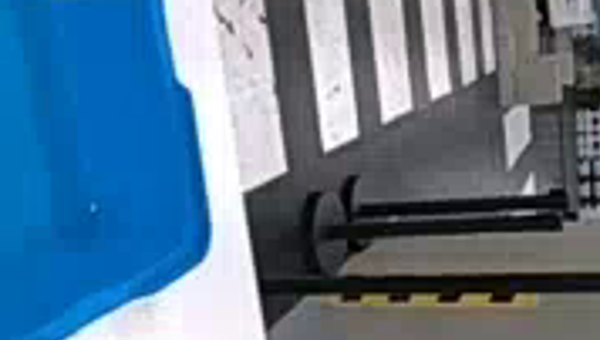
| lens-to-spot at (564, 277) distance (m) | 1.64 |
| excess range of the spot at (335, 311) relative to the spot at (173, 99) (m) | 2.26 |
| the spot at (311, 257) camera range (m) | 2.68 |
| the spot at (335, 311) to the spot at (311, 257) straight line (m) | 0.25 |
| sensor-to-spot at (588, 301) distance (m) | 2.36 |
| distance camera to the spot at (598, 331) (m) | 2.36 |
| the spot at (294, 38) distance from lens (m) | 2.66 |
